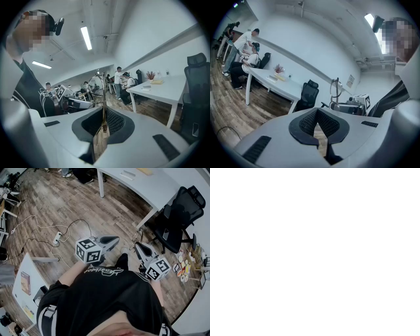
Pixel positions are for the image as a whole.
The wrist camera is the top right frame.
I need to know which is nearer the camera, the spot at pixel <302, 67> or the spot at pixel <334, 114>.
Answer: The spot at pixel <334, 114>
I need to know which is nearer the camera, the spot at pixel <330, 110> or the spot at pixel <306, 79>.
Answer: The spot at pixel <330, 110>
In this picture, how far from the camera is the spot at pixel <326, 51>?
Answer: About 1.51 m
Could you estimate how far the spot at pixel <294, 61> is from the camera?
Answer: About 1.45 m
Depth of the spot at pixel <295, 79> from the viewer?
Answer: About 1.55 m
